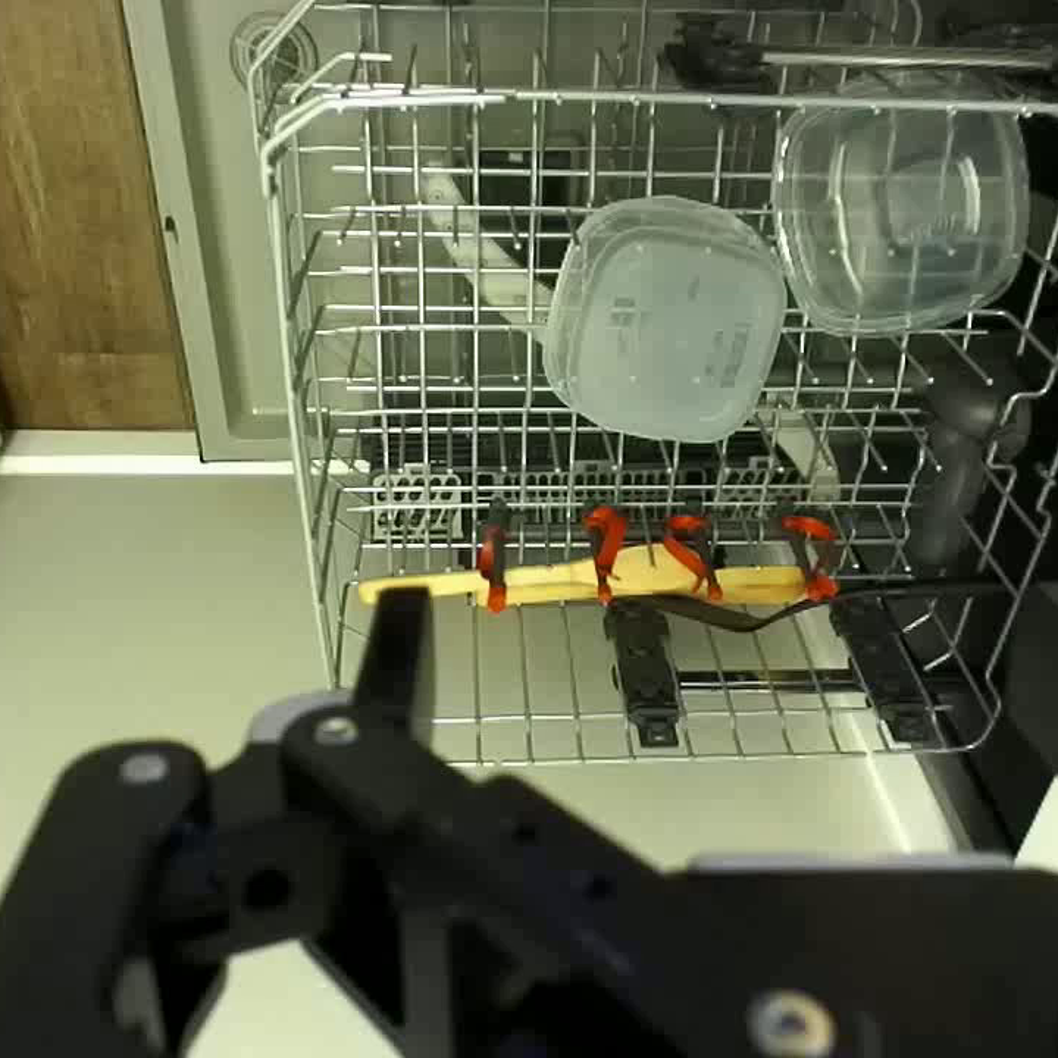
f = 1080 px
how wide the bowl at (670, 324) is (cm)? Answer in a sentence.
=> For the bowl at (670, 324), the width is 15.7 centimeters.
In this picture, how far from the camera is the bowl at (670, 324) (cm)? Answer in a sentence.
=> The z-distance from the camera to the bowl at (670, 324) is 72.0 centimeters.
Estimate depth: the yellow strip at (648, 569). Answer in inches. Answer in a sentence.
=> Looking through the camera, the yellow strip at (648, 569) is about 36.3 inches away.
